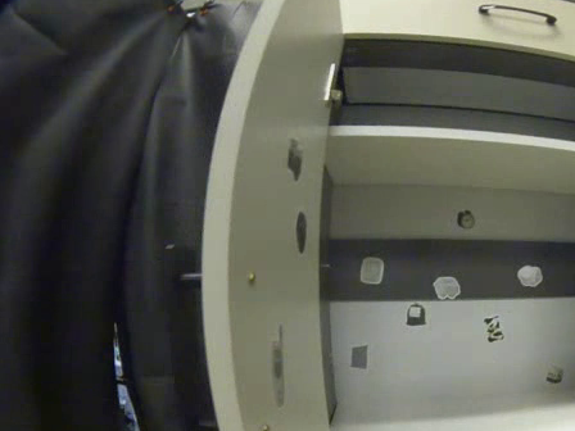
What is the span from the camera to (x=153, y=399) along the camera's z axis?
29.24 inches

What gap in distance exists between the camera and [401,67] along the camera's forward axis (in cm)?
57.3

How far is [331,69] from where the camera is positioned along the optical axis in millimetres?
458

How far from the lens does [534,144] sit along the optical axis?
0.44 meters

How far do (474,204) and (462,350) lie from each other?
0.30m

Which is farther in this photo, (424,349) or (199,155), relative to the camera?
(199,155)

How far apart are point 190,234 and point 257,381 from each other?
0.64 metres

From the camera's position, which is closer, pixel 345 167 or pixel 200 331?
pixel 345 167

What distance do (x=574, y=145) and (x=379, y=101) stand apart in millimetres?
369

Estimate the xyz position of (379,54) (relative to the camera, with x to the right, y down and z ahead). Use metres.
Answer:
(0.101, -0.260, 0.541)

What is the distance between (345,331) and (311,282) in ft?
1.03

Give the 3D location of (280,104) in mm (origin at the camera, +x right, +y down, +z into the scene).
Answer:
(-11, -83, 273)

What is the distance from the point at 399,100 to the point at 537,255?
0.41m

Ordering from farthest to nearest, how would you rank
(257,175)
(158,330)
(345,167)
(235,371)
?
(158,330) → (345,167) → (257,175) → (235,371)

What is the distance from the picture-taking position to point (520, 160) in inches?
19.82

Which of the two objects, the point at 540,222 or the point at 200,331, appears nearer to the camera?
the point at 540,222

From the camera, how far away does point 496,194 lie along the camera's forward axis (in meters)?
0.66

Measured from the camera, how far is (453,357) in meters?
0.61

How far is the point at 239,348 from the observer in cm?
19.3

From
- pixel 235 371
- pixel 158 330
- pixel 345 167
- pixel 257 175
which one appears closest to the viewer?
pixel 235 371

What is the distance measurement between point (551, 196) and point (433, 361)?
41.0 cm

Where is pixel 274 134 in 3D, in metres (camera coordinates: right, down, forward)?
(-0.012, -0.059, 0.265)

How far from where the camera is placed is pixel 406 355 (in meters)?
0.63
